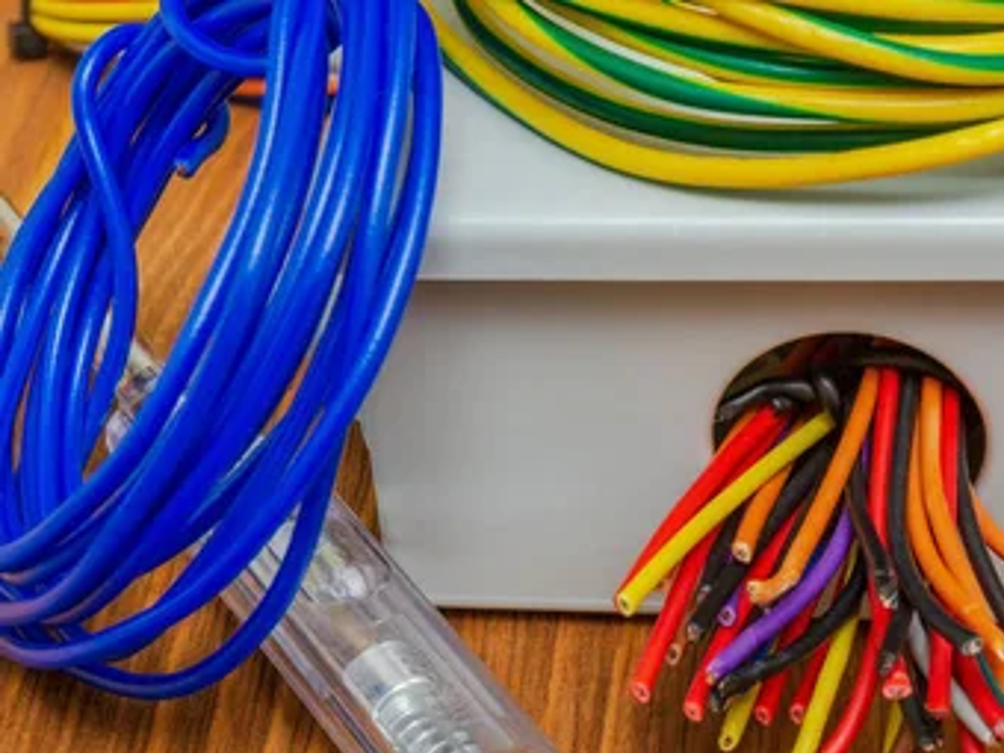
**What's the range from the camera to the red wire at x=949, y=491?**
Maybe 380 mm.

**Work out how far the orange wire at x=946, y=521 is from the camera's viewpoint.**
Maybe 375 mm.

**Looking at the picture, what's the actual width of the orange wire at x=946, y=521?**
3 mm

